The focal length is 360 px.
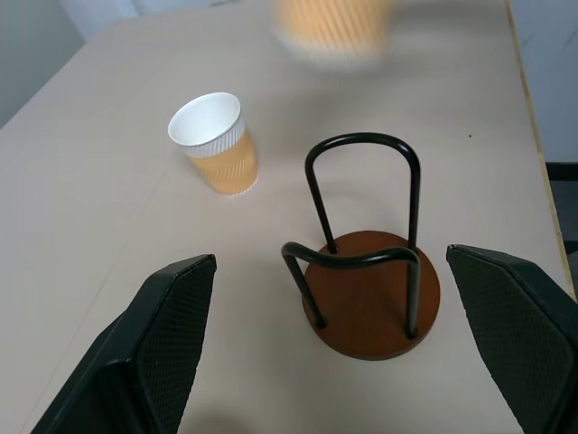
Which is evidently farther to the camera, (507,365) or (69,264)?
(69,264)

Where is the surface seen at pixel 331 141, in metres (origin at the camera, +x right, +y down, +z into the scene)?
(0.026, -0.046, 0.215)

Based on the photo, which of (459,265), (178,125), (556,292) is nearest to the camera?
(556,292)

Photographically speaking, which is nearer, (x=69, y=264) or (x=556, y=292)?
(x=556, y=292)

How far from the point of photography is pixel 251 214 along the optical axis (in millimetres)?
353

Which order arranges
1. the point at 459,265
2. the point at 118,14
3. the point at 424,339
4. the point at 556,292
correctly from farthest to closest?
1. the point at 118,14
2. the point at 424,339
3. the point at 459,265
4. the point at 556,292

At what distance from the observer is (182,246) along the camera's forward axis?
13.81 inches

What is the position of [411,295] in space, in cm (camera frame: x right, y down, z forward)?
(7.1, 4.5, 20.7)

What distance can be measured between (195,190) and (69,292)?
161 mm

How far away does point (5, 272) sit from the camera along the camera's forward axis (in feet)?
1.28

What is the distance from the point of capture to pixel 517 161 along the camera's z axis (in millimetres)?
315

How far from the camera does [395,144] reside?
198mm

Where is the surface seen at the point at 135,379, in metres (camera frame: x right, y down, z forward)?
(-0.026, 0.027, 0.060)

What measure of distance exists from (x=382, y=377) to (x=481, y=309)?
0.582 ft

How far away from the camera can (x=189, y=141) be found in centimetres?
34.0

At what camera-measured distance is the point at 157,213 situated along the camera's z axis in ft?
1.26

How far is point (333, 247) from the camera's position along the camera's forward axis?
0.29m

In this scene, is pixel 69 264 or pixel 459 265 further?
pixel 69 264

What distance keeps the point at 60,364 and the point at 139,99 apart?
38.9 cm

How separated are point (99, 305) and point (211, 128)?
20.1cm

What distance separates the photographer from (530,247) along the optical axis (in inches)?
10.58

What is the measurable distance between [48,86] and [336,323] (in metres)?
0.74

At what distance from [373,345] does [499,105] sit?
0.28 meters
